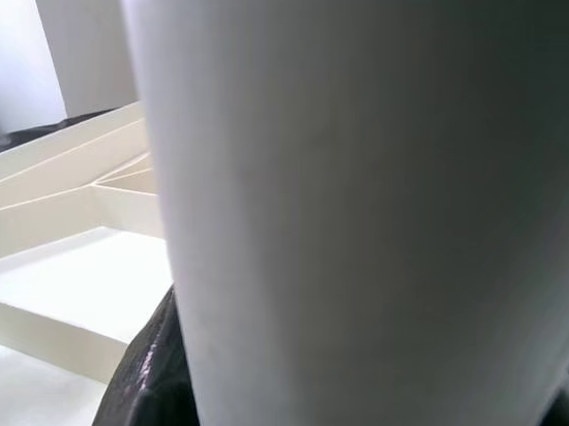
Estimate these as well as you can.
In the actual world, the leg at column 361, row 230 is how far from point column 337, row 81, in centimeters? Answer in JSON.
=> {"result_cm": 1.5}
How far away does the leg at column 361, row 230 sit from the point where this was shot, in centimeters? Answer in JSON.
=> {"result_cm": 4.5}
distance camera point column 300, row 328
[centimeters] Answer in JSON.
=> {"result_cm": 5.1}
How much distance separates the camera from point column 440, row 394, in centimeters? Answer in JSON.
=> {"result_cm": 5.7}
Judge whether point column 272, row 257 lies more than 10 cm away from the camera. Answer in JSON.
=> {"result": false}
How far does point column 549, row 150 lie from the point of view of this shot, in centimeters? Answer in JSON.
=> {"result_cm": 4.2}
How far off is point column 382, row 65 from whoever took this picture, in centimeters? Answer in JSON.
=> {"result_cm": 3.8}
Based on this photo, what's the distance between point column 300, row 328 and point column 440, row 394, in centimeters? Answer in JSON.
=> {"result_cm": 2.3}
